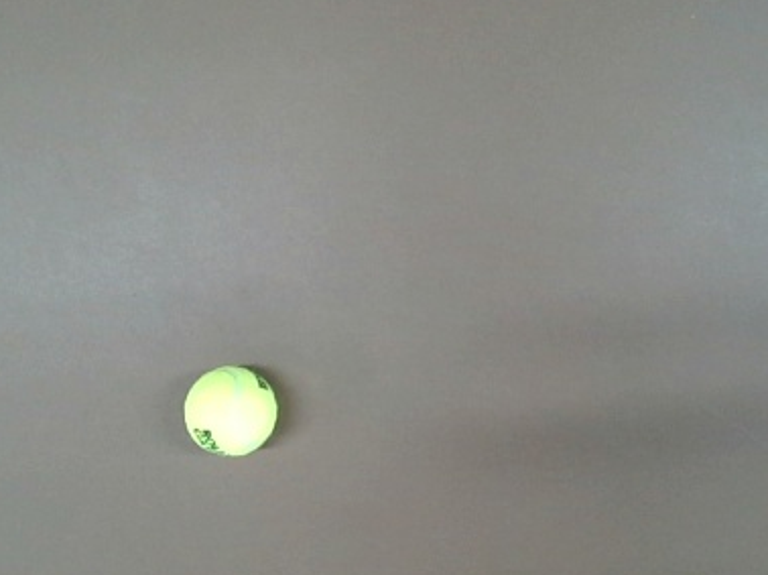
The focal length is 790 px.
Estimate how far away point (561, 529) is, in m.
0.642
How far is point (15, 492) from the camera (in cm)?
64.0
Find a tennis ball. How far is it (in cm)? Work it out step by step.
Location: (228, 403)
Endpoints: (185, 411), (277, 411)
Span in the image = 277 − 185 = 92 px
Actual span ≈ 6.8 cm
Depth = focal length × actual span ÷ span in the image = 790 × 6.8 ÷ 92 = 58.4 cm
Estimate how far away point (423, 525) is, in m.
0.642
